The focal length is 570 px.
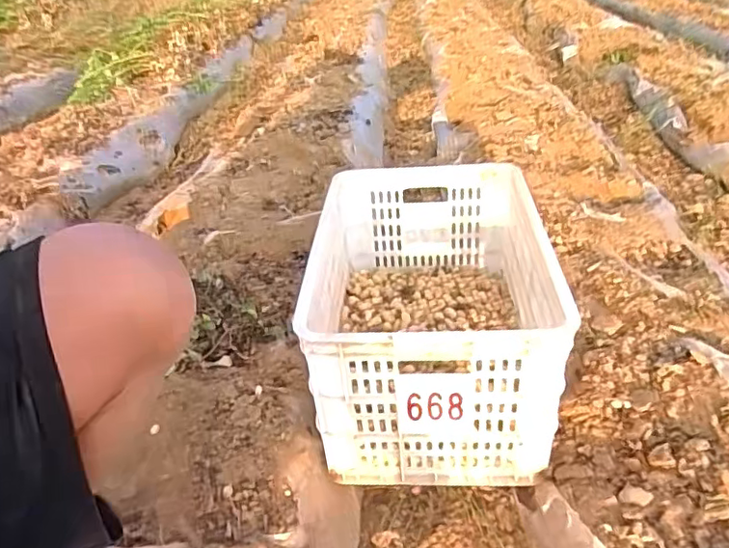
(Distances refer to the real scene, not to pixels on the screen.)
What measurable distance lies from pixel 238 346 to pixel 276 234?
1.480 feet

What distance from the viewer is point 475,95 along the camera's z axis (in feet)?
8.393

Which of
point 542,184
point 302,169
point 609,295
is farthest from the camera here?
point 302,169

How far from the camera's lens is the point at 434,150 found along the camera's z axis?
2226 mm

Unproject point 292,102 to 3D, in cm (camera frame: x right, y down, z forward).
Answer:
(-32.5, -77.4, 255.5)

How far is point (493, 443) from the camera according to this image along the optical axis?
31.92 inches

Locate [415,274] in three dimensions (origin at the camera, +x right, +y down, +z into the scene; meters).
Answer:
(0.109, 0.001, 1.215)

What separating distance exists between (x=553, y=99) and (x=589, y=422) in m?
1.843

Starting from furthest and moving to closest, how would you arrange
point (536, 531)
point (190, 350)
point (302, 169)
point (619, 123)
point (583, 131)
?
1. point (619, 123)
2. point (583, 131)
3. point (302, 169)
4. point (190, 350)
5. point (536, 531)

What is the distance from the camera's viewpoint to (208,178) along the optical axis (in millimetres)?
1783

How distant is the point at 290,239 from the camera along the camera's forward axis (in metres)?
1.379

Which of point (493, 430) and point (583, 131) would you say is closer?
point (493, 430)

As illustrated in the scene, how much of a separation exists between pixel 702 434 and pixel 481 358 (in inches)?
14.98

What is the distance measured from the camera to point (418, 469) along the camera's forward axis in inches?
33.62

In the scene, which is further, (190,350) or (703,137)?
(703,137)

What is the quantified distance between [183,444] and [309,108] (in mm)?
1907

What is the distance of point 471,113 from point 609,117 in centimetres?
70.2

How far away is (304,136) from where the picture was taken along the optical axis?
6.681ft

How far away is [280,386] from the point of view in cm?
93.4

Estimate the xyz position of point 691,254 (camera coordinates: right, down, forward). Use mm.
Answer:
(753, -45, 1301)

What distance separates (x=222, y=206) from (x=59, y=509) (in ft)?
4.304

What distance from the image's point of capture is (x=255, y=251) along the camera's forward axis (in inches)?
53.19

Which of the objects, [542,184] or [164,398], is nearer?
[164,398]
